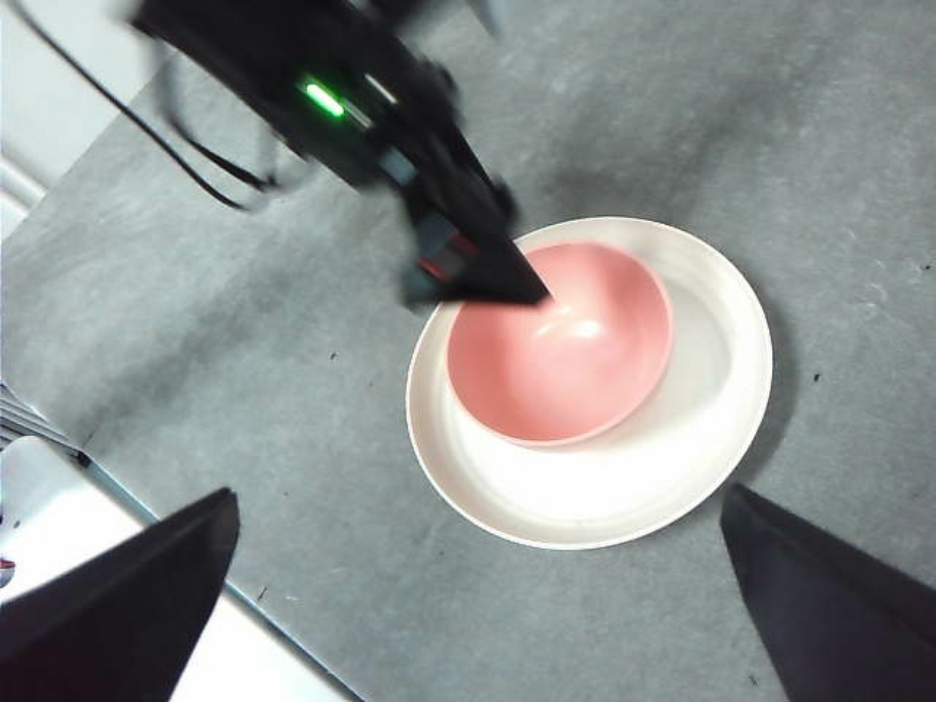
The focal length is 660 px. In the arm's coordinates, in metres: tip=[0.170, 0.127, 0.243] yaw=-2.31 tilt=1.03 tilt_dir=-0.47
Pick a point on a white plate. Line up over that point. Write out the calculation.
White plate: pixel (612, 489)
Spot straight below the gripper: (678, 681)
Error right in the picture ≈ -0.017 m
Error up in the picture ≈ 0.089 m
Picture right, in the arm's axes = (cos(yaw), sin(yaw)) = (cos(-2.31), sin(-2.31)) = (-0.674, -0.739)
Picture up, in the arm's axes = (-sin(yaw), cos(yaw)) = (0.739, -0.674)
Move = error right × picture right + error up × picture up = -0.017 × (-0.674, -0.739) + 0.089 × (0.739, -0.674) = (0.077, -0.047) m
Goal = tip + move = (0.170, 0.127) + (0.077, -0.047) = (0.247, 0.080) m
Distance to move = √(0.077² + (-0.047)²) = 0.090 m
Lined up to begin with (within 0.02 m)? 0.090 ≥ 0.02, so no
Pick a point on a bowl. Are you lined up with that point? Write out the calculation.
Bowl: pixel (553, 372)
Spot straight below the gripper: (678, 681)
Error right in the picture ≈ -0.043 m
Error up in the picture ≈ 0.162 m
Picture right, in the arm's axes = (cos(yaw), sin(yaw)) = (cos(-2.31), sin(-2.31)) = (-0.674, -0.739)
Picture up, in the arm's axes = (-sin(yaw), cos(yaw)) = (0.739, -0.674)
Move = error right × picture right + error up × picture up = -0.043 × (-0.674, -0.739) + 0.162 × (0.739, -0.674) = (0.149, -0.077) m
Goal = tip + move = (0.170, 0.127) + (0.149, -0.077) = (0.319, 0.050) m
Distance to move = √(0.149² + (-0.077)²) = 0.168 m
Lined up (within 0.02 m)? 0.168 ≥ 0.02, so no
